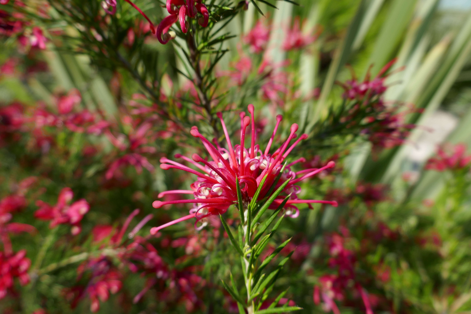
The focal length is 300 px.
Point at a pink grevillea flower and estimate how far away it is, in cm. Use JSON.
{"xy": [241, 171], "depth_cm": 8.9}
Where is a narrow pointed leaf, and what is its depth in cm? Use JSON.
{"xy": [269, 220], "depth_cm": 7.7}
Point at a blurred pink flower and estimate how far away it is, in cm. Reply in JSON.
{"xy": [63, 211], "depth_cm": 16.7}
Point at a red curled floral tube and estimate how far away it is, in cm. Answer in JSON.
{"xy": [165, 28], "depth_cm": 8.2}
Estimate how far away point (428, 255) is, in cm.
24.3
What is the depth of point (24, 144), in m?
0.24
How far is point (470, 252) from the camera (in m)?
0.22
